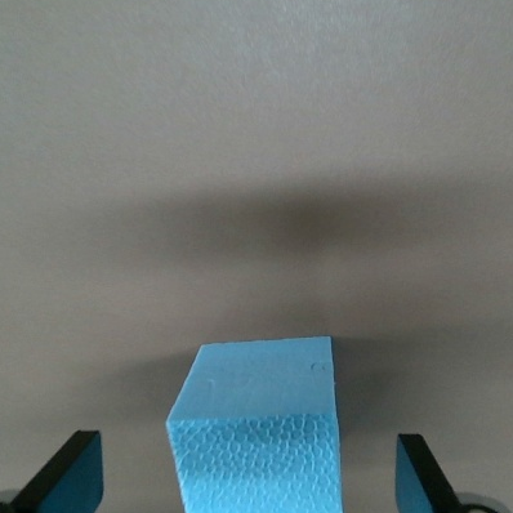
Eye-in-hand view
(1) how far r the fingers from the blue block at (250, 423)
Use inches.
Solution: 0.6 in
